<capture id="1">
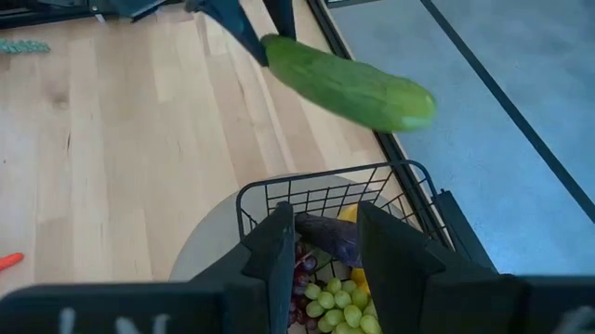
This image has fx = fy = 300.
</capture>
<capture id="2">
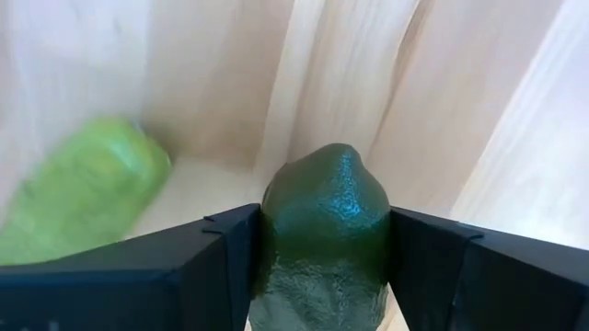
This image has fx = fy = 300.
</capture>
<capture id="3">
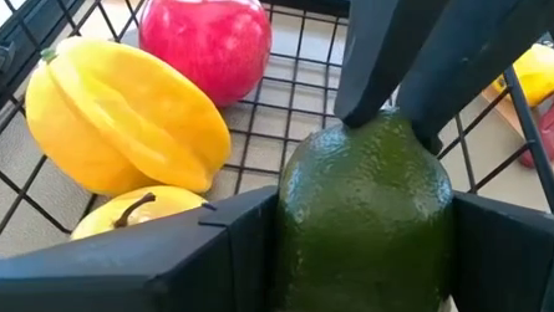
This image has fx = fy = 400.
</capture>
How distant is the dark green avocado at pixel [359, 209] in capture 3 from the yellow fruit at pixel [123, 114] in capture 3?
Roughly 13.5 centimetres
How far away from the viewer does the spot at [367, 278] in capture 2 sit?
Roughly 9.2 centimetres
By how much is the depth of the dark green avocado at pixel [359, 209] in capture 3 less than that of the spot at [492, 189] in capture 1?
122.7 centimetres
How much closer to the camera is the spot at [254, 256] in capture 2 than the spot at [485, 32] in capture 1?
167.4 centimetres
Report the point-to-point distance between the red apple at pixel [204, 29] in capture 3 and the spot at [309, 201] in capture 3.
Roughly 16.8 centimetres
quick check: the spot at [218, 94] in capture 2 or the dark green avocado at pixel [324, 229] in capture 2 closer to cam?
The dark green avocado at pixel [324, 229] in capture 2
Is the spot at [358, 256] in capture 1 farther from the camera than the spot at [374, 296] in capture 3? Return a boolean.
True
